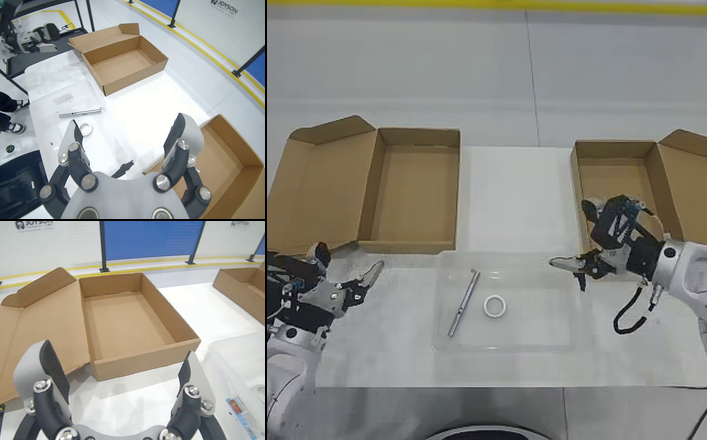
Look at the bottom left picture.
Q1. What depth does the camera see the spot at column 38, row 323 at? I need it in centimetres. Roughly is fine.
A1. 35 centimetres

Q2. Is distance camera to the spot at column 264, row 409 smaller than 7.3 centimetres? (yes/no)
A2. no

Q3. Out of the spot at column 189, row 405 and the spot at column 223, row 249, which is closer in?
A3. the spot at column 189, row 405

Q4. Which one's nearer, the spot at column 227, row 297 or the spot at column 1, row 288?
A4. the spot at column 227, row 297

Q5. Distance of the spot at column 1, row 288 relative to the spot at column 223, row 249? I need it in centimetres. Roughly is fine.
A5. 345 centimetres

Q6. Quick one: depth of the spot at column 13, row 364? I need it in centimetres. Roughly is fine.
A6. 28 centimetres

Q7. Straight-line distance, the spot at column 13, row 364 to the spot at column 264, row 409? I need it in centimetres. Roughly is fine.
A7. 46 centimetres

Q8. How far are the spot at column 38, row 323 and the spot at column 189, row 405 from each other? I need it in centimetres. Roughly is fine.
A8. 40 centimetres

